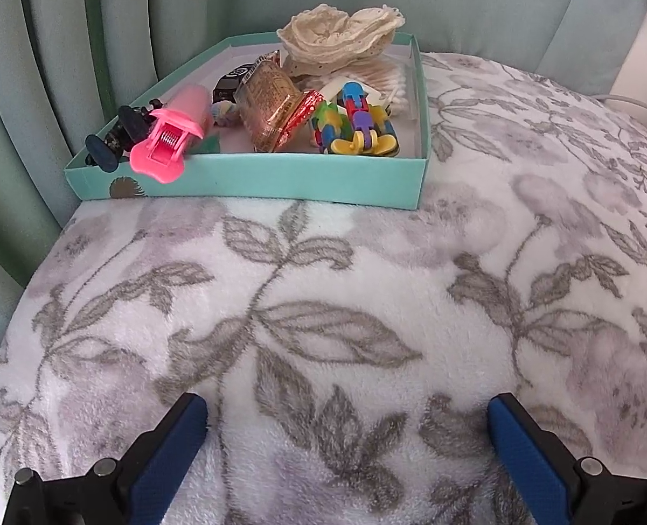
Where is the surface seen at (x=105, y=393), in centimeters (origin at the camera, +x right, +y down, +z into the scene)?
(-9.3, 5.1, 10.9)

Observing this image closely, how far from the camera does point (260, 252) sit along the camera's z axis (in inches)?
5.85

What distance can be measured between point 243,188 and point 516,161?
0.174 m

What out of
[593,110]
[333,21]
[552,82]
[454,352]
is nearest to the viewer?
[454,352]

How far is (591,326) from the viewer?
0.113 metres

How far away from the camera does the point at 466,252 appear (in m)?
0.142

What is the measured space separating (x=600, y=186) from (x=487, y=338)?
177mm

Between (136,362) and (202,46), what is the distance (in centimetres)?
37.9

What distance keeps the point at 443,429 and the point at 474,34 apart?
0.464 metres

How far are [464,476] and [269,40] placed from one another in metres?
0.450

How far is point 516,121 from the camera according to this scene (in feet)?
0.752

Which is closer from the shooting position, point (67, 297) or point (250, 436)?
point (250, 436)

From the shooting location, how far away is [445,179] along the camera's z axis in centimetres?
17.6

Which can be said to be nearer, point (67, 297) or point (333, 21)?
point (67, 297)

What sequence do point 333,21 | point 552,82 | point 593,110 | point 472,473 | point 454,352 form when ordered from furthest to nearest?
point 552,82 > point 593,110 > point 333,21 > point 454,352 > point 472,473

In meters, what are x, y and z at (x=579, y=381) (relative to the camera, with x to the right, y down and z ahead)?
(0.104, 0.045, 0.098)

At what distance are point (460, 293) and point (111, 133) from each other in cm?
21.1

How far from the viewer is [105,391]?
0.358 ft

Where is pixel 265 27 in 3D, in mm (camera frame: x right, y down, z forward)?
(-86, -338, 380)

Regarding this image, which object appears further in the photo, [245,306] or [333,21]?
[333,21]

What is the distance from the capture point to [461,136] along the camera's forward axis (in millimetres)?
208

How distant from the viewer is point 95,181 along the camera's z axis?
0.175 metres

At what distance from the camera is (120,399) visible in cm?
10.7
